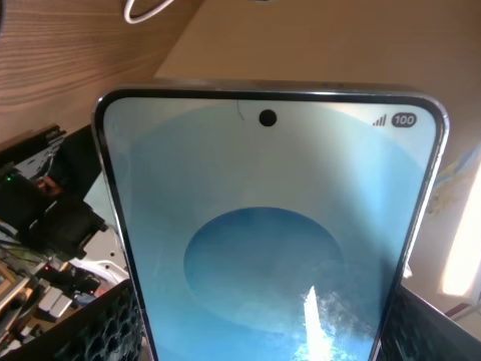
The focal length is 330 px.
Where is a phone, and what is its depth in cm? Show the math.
Position in the image: (269, 174)
Edge pixels: (117, 221), (419, 221)
Size in the image = 419 - 117 = 302 px
Real size ≈ 6.8 cm
Distance from the camera = focal length * real size / size in the image = 330 * 6.8 / 302 = 7.4 cm
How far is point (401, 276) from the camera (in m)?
0.079
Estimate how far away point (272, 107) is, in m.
0.062
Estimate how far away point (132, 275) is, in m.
0.082
